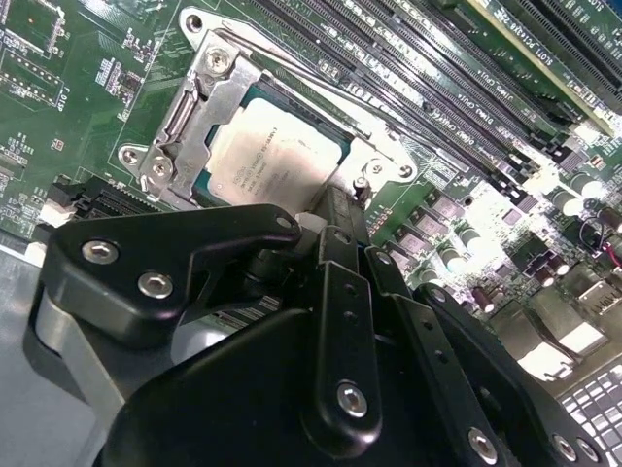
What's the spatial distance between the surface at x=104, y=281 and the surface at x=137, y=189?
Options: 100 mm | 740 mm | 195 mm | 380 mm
100 mm
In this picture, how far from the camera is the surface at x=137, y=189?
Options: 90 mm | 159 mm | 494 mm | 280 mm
159 mm
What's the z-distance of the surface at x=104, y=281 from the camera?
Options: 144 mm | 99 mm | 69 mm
69 mm
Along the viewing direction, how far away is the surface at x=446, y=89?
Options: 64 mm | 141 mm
141 mm
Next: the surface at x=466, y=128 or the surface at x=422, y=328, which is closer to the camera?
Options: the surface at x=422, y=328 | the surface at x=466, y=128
the surface at x=422, y=328
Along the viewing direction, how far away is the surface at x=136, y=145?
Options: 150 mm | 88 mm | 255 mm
150 mm
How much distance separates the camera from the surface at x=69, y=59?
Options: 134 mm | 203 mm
134 mm
